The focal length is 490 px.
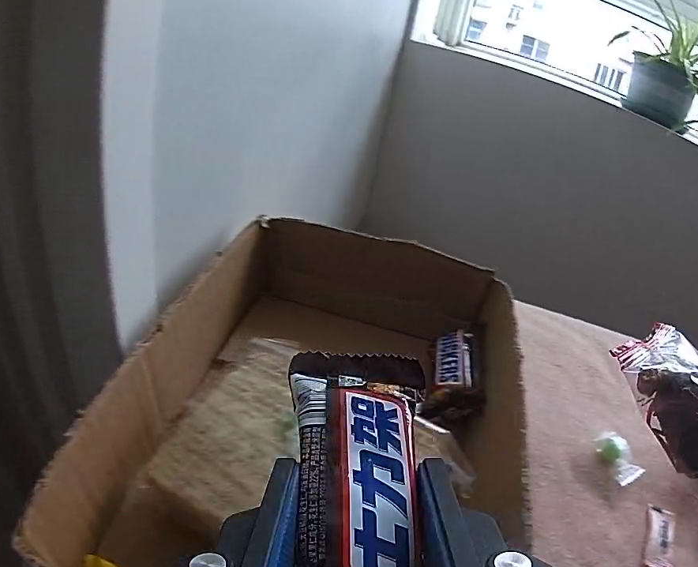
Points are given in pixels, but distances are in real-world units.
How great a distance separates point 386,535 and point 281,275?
0.256 meters

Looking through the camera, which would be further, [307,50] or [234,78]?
[307,50]

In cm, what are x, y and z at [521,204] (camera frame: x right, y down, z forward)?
(28.8, -13.9, 77.7)

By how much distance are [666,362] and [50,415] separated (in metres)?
0.335

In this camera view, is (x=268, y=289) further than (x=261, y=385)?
Yes

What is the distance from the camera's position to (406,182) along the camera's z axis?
32.09 inches

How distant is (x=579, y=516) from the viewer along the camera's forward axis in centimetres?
23.0

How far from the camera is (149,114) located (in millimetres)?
182

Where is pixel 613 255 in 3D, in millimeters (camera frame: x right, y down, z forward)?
(461, -61, 765)

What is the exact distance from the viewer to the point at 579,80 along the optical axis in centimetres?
128.4

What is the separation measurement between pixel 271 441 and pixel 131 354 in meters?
0.072

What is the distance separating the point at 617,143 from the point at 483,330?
1.902 ft

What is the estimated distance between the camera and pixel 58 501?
14.0cm

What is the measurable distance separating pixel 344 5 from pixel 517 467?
405 millimetres

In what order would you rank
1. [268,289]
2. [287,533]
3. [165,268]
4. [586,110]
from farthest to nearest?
[586,110] → [268,289] → [165,268] → [287,533]

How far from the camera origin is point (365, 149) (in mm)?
683

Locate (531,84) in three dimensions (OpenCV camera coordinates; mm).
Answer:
(282, -322, 688)

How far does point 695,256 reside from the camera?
71.7 cm

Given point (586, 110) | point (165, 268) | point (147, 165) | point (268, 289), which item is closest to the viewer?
point (147, 165)

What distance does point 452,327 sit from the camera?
1.078ft

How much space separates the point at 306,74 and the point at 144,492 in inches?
12.72

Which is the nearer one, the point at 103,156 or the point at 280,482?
the point at 280,482

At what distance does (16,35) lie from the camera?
5.50 inches
